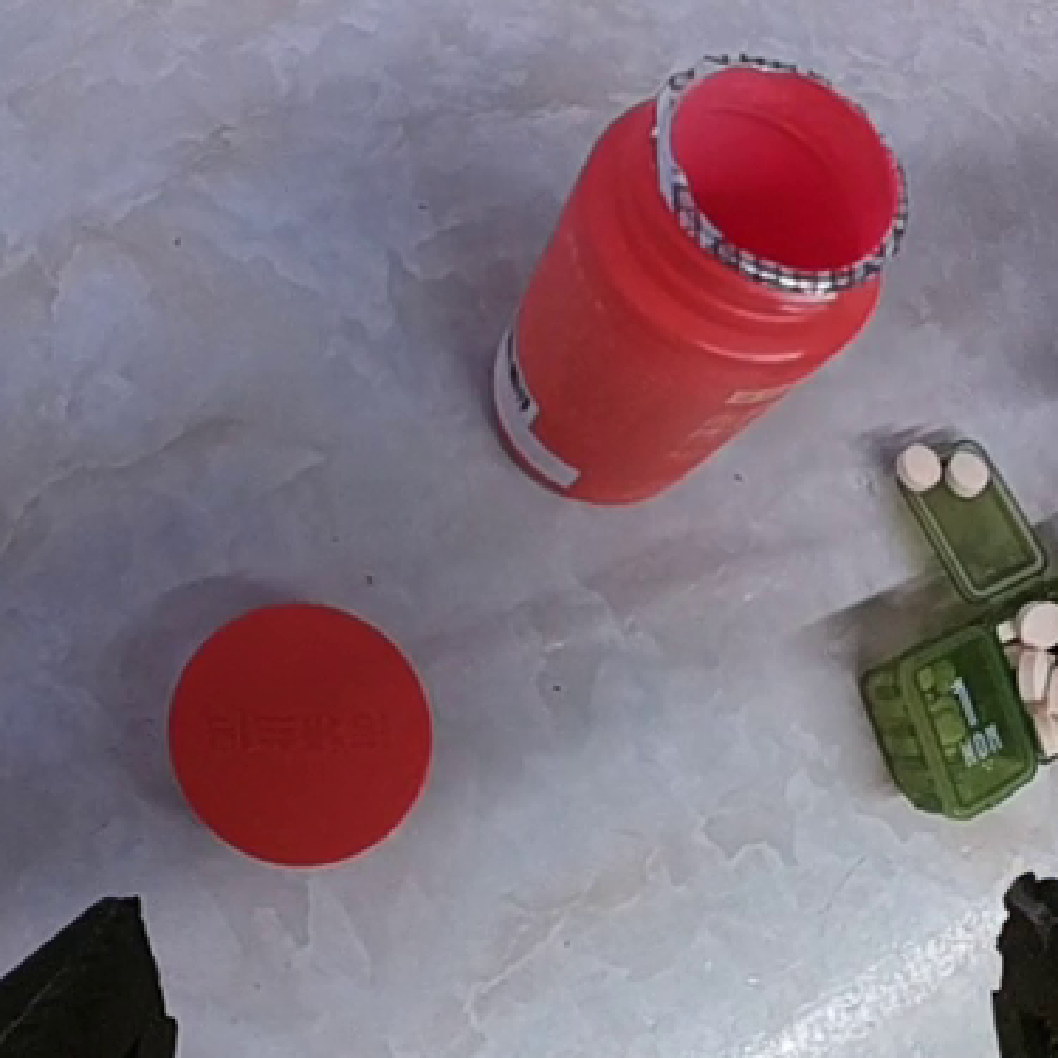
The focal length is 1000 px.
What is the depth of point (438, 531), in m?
0.217
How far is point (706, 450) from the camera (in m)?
0.195
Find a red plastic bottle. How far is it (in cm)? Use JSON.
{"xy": [729, 224], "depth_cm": 14.1}
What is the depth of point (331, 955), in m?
0.185
